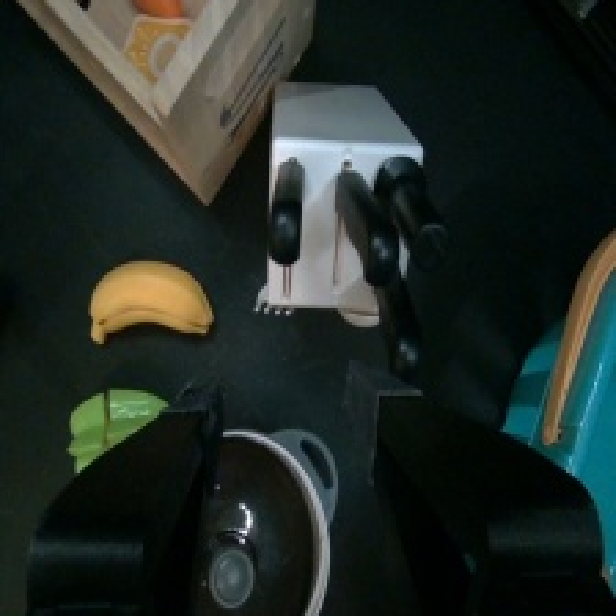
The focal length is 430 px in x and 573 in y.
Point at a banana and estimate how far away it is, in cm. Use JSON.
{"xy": [166, 295], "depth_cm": 29.6}
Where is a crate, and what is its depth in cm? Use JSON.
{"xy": [213, 78], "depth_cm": 22.4}
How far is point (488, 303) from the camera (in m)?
0.31
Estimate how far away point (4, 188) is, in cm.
33.3
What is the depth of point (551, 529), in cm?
7.1
